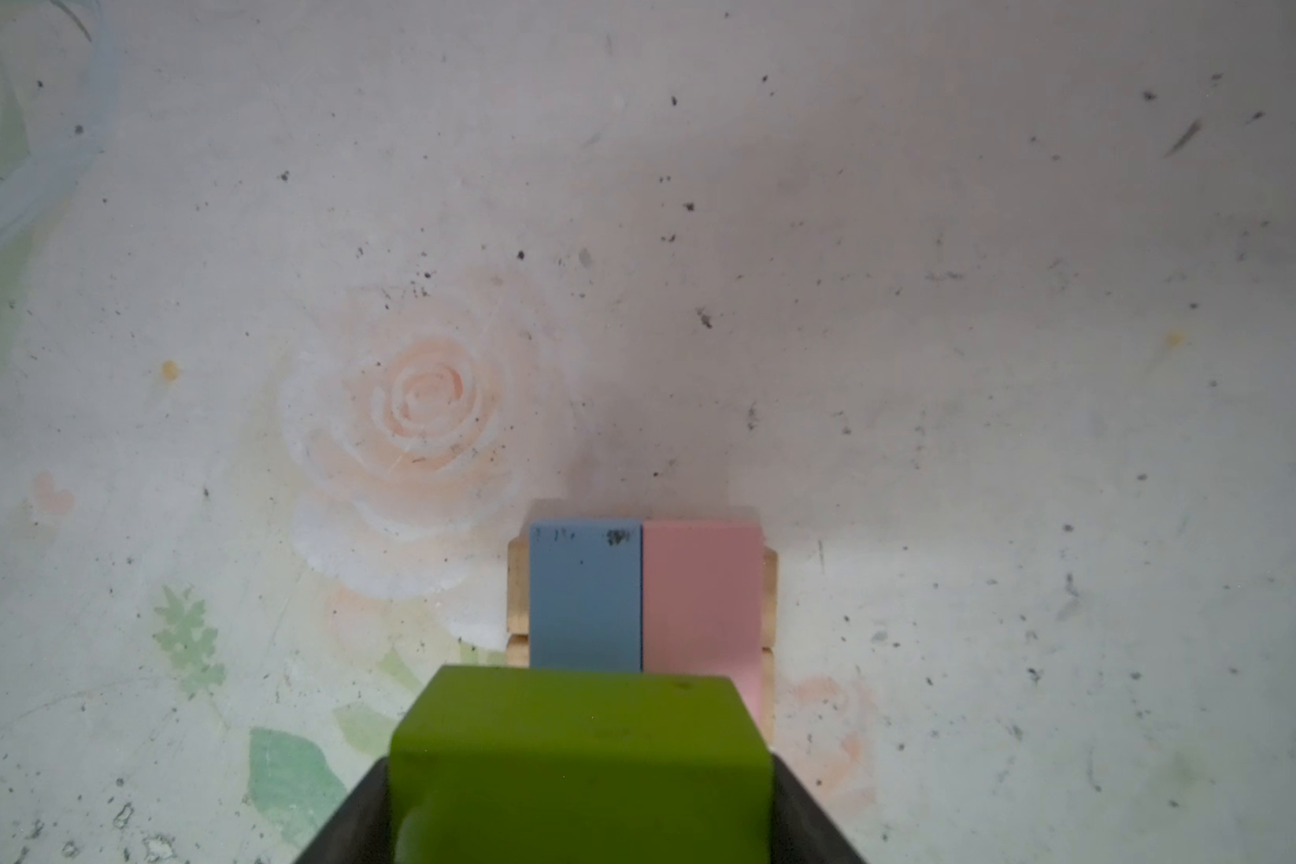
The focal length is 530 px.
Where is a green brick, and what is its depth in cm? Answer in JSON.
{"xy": [579, 791], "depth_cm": 8.2}
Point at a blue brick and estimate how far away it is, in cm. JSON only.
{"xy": [584, 555], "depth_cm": 13.3}
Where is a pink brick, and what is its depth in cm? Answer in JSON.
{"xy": [699, 555], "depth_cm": 13.1}
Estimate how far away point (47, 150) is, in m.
0.173
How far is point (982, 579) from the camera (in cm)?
15.3
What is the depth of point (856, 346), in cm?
15.3
